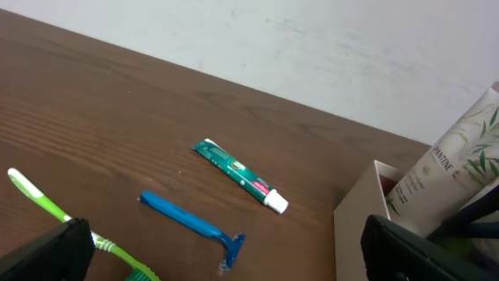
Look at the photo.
How far do the arm's fingertips sit from the Pantene tube @ x=455, y=169, in centimeters? Answer: 24.2 cm
